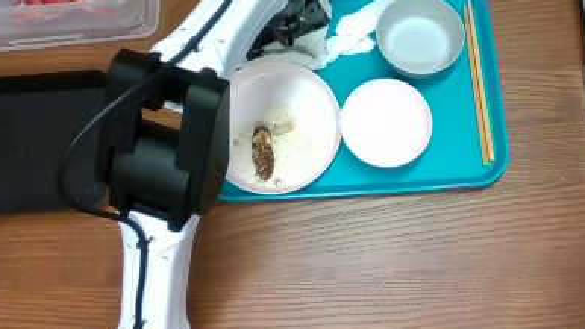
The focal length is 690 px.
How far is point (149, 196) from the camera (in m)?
0.56
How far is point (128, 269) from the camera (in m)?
0.61
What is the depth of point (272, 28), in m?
0.83
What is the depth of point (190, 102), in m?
0.52
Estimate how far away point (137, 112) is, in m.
0.53
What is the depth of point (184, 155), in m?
0.53
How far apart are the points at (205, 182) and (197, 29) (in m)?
0.12
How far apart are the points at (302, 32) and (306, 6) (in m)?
0.03
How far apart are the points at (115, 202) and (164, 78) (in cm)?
11.2
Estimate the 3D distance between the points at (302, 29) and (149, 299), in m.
0.38
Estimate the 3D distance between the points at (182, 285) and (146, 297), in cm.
4.6
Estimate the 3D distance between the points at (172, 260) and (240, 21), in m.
0.21
